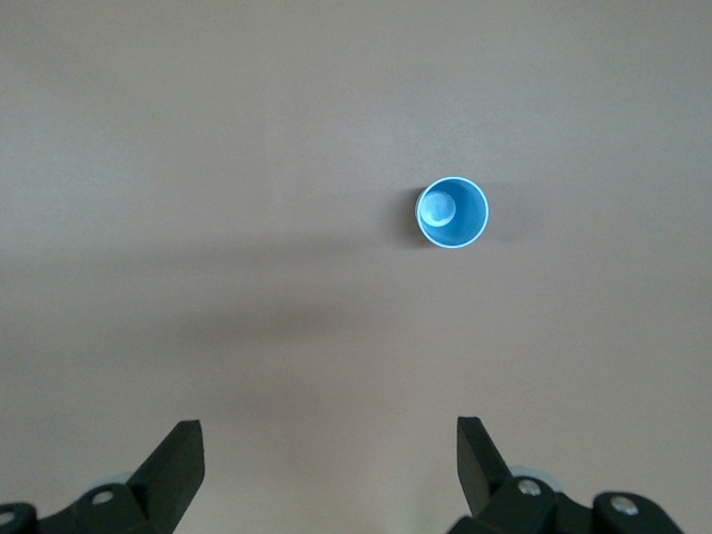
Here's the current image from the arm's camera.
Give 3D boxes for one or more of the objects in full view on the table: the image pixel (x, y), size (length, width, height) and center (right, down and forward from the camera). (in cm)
1. blue cup: [451, 211]; [8.1, 7.3, 7.2]; [11.9, -6.9, 54.0] cm

